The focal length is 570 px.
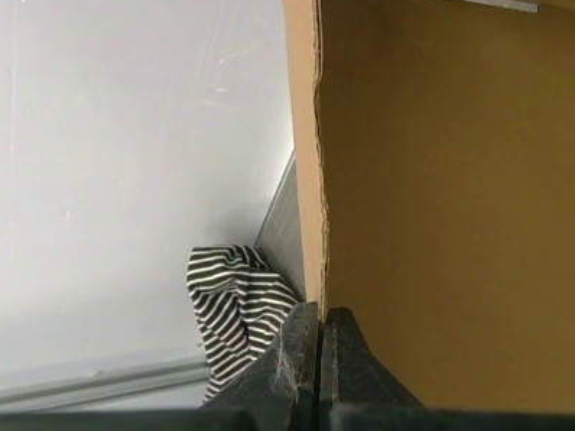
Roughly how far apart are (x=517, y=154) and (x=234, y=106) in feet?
1.038

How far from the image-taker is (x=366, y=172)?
204 millimetres

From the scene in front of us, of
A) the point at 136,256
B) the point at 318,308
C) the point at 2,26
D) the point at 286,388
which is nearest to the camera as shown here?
the point at 286,388

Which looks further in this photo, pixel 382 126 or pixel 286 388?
pixel 382 126

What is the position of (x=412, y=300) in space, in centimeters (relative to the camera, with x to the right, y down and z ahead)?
(4.7, 3.1, 20.7)

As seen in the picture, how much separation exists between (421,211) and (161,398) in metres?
0.626

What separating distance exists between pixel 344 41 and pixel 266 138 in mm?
341

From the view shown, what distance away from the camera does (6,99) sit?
16.70 inches

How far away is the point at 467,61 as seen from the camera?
0.222 meters

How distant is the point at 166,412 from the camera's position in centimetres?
3.5

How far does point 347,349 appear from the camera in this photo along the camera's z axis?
0.108m

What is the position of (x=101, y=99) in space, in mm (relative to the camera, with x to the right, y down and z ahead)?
(-143, -90, 453)

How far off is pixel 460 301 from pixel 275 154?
36.6 cm

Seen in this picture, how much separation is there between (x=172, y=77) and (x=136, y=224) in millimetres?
163

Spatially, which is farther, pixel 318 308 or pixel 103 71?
pixel 103 71

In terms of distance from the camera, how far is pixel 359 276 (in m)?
0.197

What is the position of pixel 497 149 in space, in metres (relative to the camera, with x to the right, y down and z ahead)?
(0.085, -0.027, 0.225)

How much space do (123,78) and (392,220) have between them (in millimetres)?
309

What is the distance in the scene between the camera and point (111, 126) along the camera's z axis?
47.3 centimetres

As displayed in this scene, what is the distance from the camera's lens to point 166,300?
663 mm

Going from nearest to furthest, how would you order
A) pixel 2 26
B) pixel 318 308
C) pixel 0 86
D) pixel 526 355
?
pixel 318 308 < pixel 526 355 < pixel 2 26 < pixel 0 86

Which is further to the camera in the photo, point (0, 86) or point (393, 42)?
point (0, 86)

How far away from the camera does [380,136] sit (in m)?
0.207
